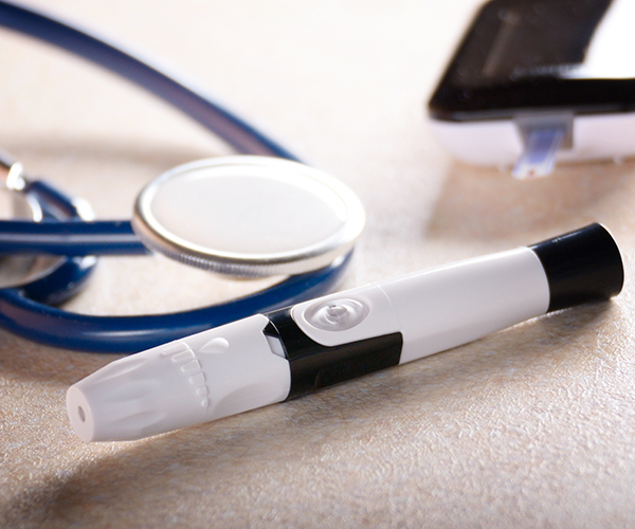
Question: Please verify whether the lens is less than 0.43 metres from the white plastic casing at <438, 305>.
Answer: Yes

Question: How far from the camera would you say the black band on pen at <329, 359> is (metres)? Just the number.
Answer: 0.205

Question: How far back from the lens is the black cap of pen at <581, 267> (metres)? Just the number.
Answer: 0.221

Question: Camera-to-ridged grip on pen at <181, 383> range (metres)? Just the number.
Answer: 0.195

Question: Okay, the silver metal disc versus the white lancing device: which one's closer to the camera?
Answer: white lancing device

